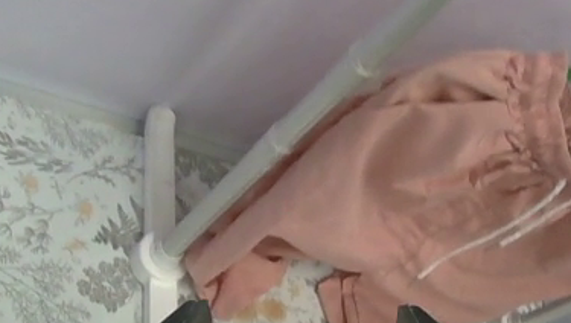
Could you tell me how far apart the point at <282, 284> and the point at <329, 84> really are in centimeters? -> 36 cm
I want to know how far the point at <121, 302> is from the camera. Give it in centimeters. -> 65 cm
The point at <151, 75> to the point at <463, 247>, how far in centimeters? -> 38 cm
